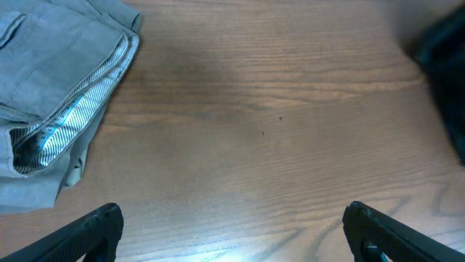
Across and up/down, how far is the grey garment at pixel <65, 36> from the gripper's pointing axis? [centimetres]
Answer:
left: 18.8 cm, up: 5.2 cm
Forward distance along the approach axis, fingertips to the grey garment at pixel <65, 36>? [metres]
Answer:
0.209 m
